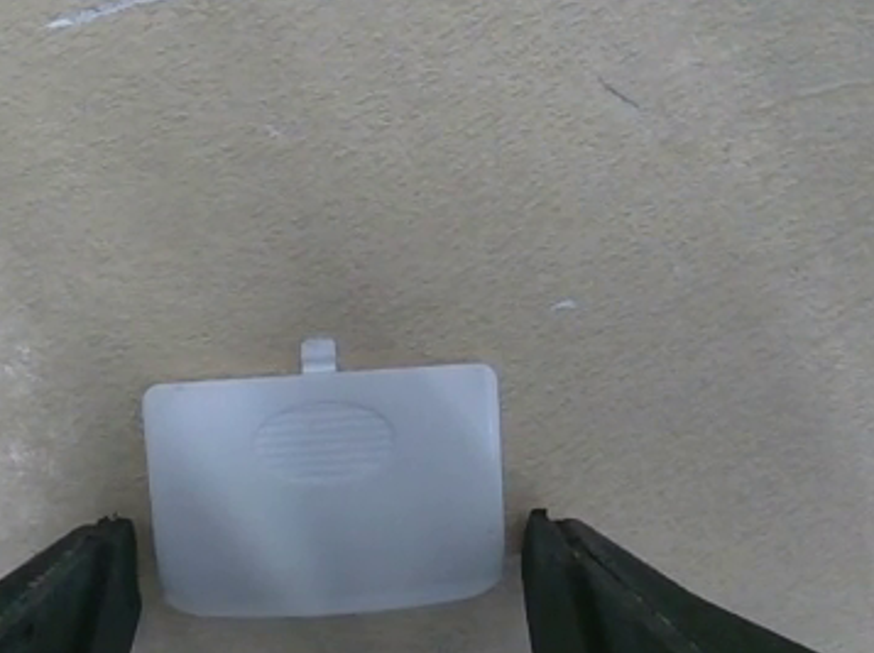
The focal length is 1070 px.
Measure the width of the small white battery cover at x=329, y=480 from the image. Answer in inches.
It's about 1.9 inches across.
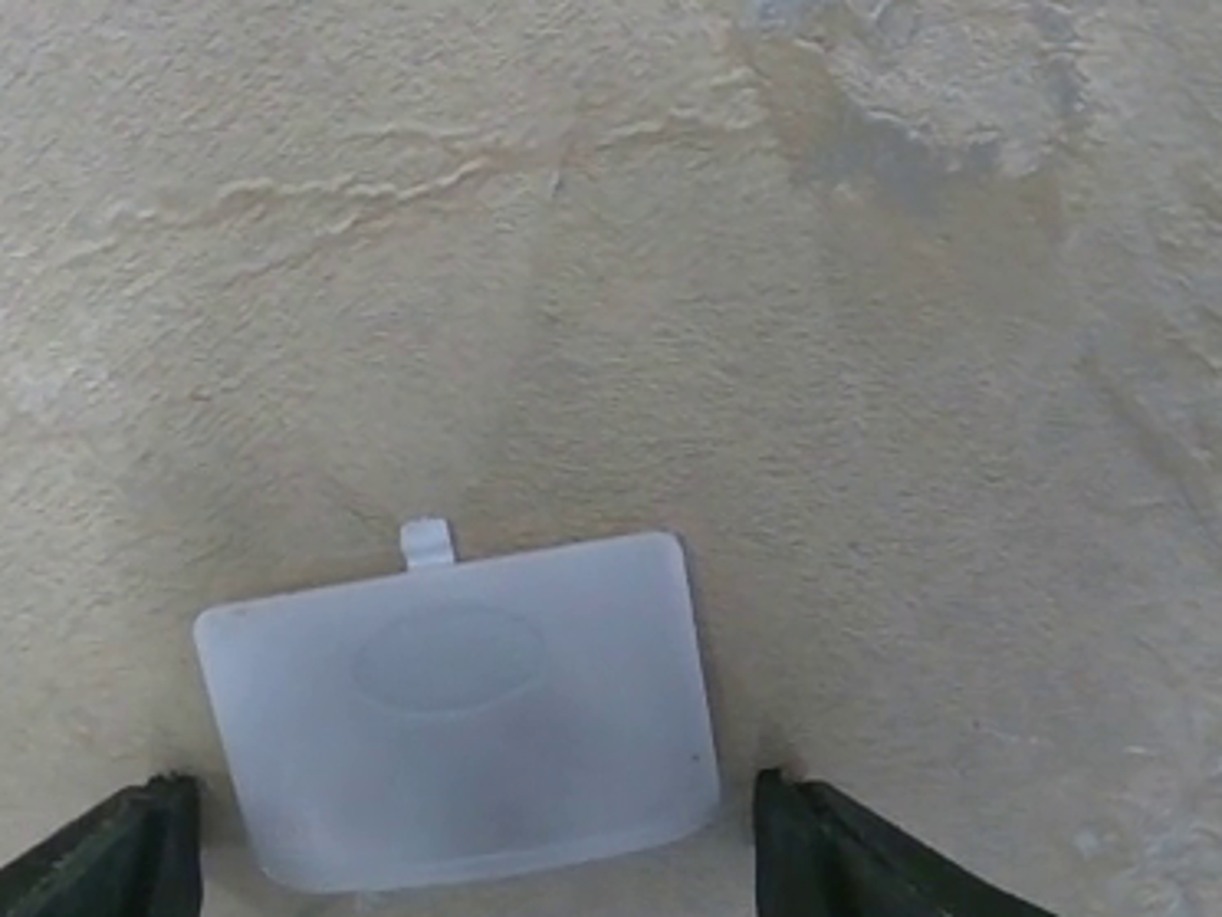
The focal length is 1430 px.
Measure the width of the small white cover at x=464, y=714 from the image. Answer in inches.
It's about 1.9 inches across.
